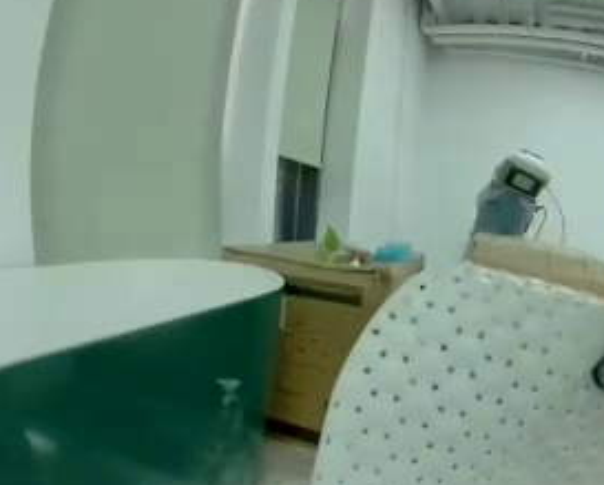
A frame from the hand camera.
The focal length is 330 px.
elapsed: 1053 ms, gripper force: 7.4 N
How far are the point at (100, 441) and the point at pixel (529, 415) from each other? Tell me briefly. 34 centimeters or so.
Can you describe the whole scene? The view is of a room with pale walls, tall light-coloured panels and white pipes near the ceiling. A large green object with a white top fills the lower left, and a white surface with dark dots rises on the lower right. Between them is a brown box-like piece with a green item and a blue item on top, and a grey and white device stands further back on the right.
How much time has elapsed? The elapsed time is 1053 ms.
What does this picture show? It shows an indoor room with a dark green and white curved object, a white dotted surface, and a brown box-like piece with small items on top.
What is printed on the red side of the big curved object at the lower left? That side is dark green, not red.
